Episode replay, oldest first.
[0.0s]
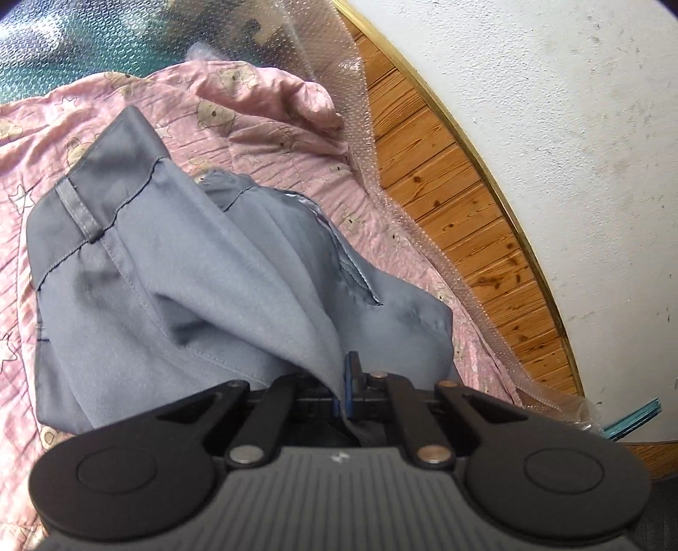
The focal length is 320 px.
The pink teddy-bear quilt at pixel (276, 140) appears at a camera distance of 42.1 centimeters.
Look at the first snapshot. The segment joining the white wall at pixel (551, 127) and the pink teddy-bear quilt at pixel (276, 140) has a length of 50.0 centimeters.
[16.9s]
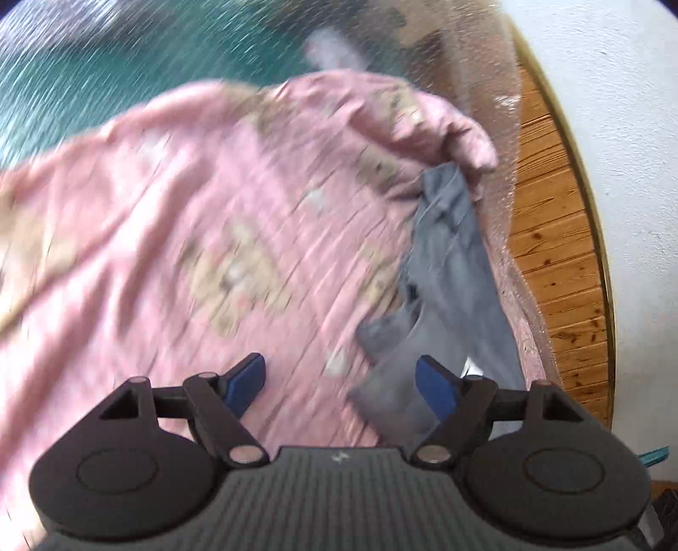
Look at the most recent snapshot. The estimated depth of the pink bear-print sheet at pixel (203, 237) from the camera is 14.8 centimeters.
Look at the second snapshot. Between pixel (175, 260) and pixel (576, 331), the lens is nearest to pixel (175, 260).
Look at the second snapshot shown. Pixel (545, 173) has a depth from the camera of 41.8 centimeters.
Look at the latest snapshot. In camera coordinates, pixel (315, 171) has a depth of 22.3 centimeters.
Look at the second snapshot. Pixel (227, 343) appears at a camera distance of 14.6 centimeters.
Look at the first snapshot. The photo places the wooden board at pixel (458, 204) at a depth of 58.8 centimeters.
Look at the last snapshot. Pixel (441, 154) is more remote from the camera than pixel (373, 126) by 7.4 centimeters.
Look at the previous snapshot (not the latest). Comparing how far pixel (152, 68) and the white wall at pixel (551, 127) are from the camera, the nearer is pixel (152, 68).
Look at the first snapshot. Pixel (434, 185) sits 58.0 centimeters from the camera.
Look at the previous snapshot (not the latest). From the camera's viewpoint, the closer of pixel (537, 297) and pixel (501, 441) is pixel (501, 441).
